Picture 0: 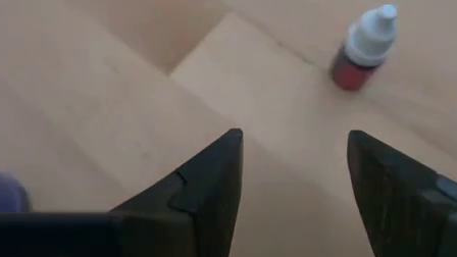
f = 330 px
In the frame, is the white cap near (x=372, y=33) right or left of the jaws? right
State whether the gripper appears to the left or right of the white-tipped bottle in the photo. left
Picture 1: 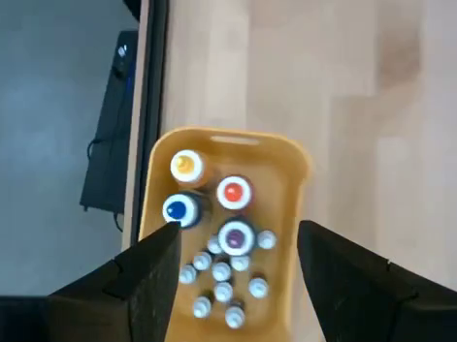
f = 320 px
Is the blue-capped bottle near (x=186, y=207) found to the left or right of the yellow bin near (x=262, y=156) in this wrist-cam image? left
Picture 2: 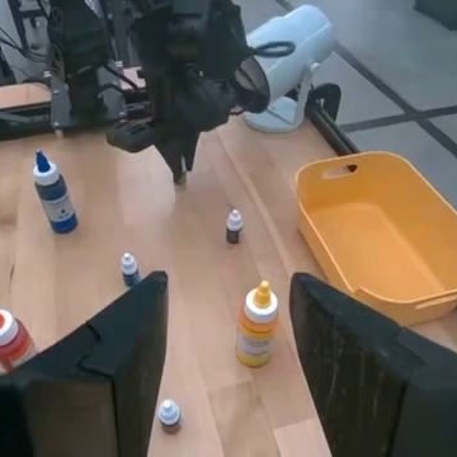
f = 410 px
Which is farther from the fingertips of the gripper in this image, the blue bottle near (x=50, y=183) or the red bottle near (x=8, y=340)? the blue bottle
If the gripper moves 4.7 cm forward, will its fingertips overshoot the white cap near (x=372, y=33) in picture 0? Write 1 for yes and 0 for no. 1
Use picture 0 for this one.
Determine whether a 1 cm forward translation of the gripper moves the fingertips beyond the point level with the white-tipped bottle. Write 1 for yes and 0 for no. 0
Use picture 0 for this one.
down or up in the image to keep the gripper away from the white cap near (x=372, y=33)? down
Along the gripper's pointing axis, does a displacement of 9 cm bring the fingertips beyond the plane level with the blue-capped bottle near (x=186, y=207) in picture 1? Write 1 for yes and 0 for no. 0
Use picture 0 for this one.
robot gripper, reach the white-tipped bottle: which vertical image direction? up
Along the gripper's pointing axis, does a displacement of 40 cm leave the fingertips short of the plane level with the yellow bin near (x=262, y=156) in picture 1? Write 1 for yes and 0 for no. 0
